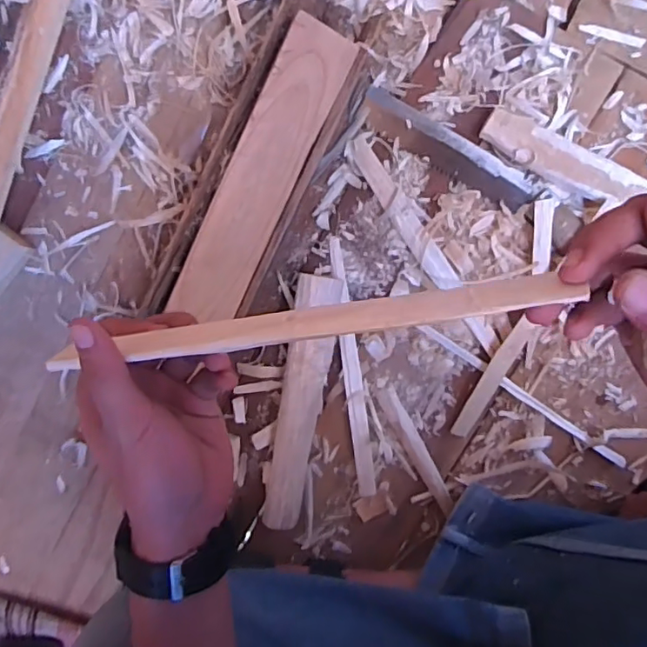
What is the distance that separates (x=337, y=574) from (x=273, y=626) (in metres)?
0.135

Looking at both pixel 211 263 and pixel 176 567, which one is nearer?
pixel 176 567

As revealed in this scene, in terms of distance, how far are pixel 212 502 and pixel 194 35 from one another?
43.4cm

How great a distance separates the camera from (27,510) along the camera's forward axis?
601mm

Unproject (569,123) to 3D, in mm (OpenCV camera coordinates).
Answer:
(227, -185, 521)

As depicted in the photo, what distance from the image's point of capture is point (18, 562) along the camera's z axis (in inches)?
23.94

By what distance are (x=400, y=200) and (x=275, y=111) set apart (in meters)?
0.141

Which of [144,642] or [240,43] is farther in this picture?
[240,43]

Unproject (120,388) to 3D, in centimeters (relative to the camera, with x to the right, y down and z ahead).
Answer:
(-9.7, 3.1, 27.0)

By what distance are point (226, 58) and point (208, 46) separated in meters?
0.020

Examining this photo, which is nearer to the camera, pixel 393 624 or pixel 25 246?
pixel 393 624

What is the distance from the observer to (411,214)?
1.765 ft

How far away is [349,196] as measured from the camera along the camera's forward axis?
0.548 m

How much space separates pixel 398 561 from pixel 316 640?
168mm

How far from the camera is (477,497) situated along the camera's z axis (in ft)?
1.740

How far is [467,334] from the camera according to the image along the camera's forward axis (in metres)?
0.551

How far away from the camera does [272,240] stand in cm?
50.9

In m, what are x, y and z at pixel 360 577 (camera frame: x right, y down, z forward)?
(0.035, 0.243, 0.539)

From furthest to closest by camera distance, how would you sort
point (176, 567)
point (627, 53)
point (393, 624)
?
point (627, 53)
point (393, 624)
point (176, 567)

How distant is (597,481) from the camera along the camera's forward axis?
0.564 m

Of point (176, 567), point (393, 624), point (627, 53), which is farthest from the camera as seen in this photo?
point (627, 53)

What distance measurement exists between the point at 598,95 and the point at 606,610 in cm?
44.4

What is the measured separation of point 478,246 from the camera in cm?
54.0
